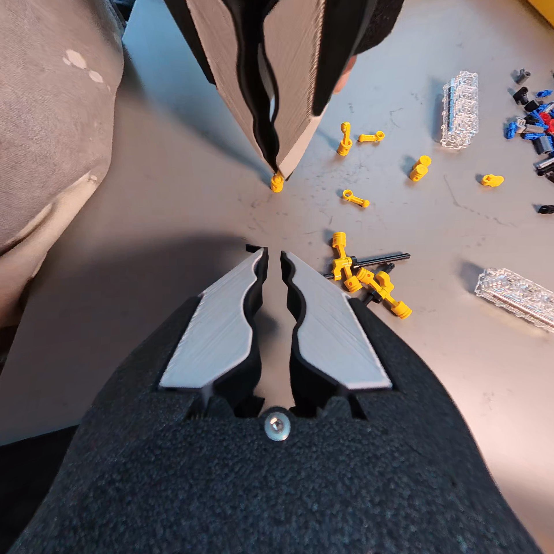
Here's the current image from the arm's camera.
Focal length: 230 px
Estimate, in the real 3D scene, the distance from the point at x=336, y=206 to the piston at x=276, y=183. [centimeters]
5
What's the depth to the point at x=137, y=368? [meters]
0.07
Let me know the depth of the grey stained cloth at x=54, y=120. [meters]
0.14
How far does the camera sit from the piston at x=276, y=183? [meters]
0.18
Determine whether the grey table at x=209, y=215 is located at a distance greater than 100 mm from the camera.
yes
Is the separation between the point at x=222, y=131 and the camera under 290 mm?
yes
